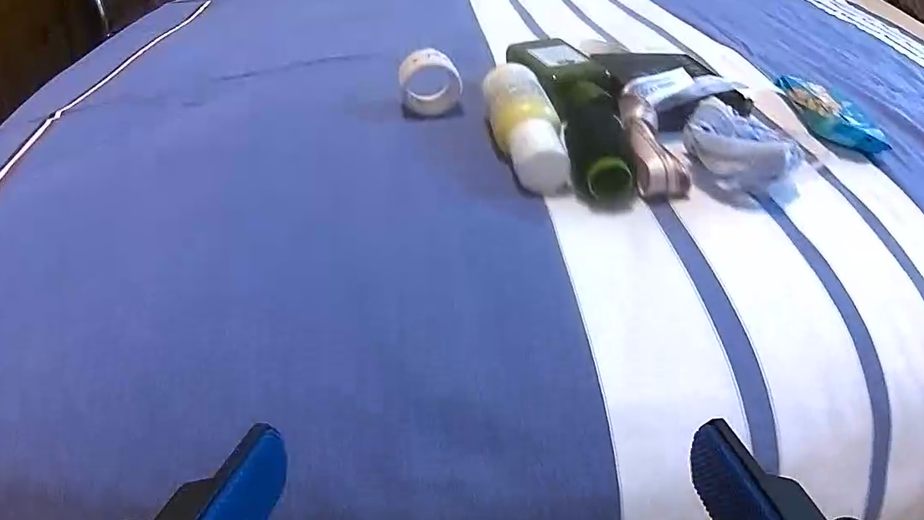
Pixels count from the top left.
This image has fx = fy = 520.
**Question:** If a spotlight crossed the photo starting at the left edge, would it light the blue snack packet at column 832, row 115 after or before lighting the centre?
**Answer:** after

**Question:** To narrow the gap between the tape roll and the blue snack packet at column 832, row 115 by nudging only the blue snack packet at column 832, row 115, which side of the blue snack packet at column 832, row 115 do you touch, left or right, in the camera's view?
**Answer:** right

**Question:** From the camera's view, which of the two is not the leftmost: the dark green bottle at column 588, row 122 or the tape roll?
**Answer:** the dark green bottle

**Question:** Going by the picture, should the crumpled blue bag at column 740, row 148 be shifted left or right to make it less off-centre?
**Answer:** left

